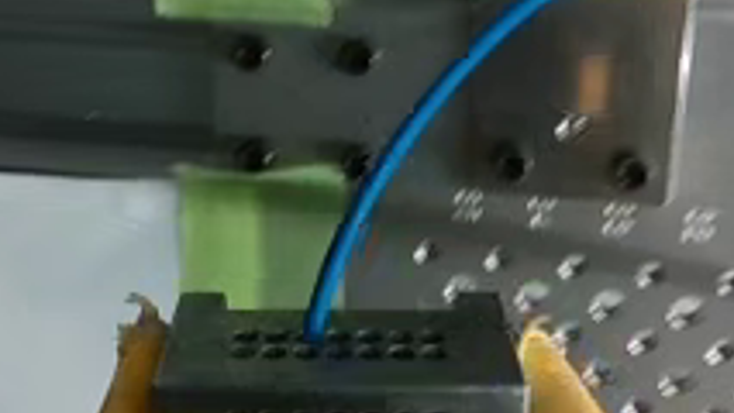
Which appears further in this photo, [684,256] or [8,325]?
[8,325]

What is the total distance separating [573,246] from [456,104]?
50 millimetres

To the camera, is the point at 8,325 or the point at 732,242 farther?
the point at 8,325

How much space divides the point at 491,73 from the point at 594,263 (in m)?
0.059

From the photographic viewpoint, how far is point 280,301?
305 millimetres

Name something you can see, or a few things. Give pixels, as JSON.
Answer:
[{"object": "gripped grey multi-hole connector", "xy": [339, 349]}]

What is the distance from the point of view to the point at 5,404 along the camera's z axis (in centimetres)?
33.6

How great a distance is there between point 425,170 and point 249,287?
0.065m

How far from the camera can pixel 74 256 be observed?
1.033 ft

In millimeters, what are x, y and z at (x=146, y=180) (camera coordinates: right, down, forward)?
(-65, -8, 303)

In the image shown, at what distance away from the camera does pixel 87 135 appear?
306mm

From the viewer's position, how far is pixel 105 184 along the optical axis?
306 millimetres

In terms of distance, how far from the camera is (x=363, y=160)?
287mm

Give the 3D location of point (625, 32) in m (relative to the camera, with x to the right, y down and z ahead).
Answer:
(0.064, -0.043, 0.261)

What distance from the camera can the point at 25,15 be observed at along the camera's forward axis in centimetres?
30.2

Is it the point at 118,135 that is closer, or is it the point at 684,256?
the point at 684,256

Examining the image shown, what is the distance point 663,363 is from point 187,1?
164 millimetres

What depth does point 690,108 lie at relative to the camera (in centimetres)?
26.7
